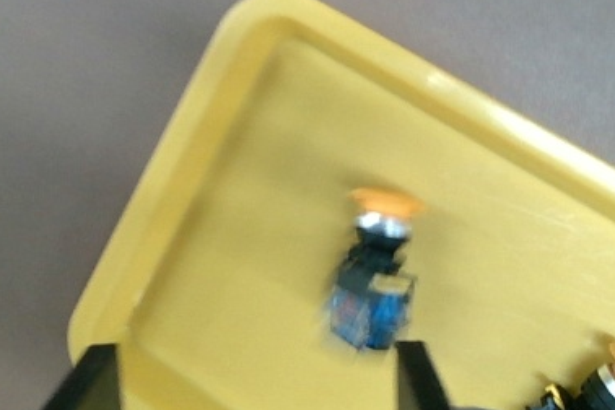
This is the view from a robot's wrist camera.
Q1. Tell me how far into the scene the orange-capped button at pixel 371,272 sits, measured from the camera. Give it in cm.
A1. 32.9 centimeters

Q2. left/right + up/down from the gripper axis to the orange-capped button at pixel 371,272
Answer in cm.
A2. 5.1 centimeters right / 3.1 centimeters down

